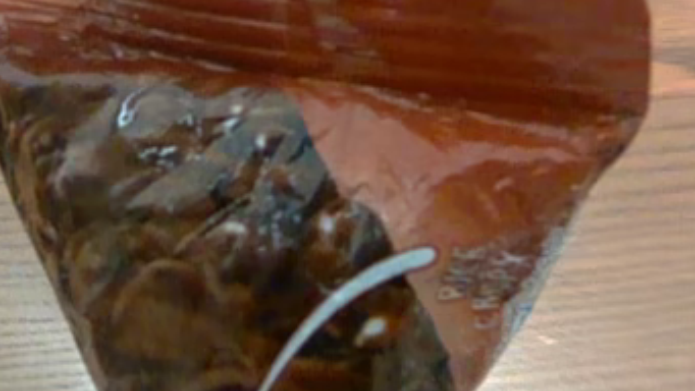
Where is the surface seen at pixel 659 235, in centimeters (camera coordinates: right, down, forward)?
(8.5, 1.1, 19.1)

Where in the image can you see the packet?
(292, 237)

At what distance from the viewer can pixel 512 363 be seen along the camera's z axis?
0.20m

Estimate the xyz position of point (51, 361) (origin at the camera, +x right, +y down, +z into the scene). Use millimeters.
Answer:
(-82, 46, 176)

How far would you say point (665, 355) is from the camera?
20.3 cm

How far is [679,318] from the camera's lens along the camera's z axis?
0.20m

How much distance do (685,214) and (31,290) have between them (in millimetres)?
179

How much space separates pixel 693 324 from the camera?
20.1 centimetres

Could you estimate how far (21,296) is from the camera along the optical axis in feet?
0.56

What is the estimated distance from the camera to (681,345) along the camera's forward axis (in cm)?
20.3

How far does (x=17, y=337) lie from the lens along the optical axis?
6.82 inches

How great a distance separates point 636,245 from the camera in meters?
0.19
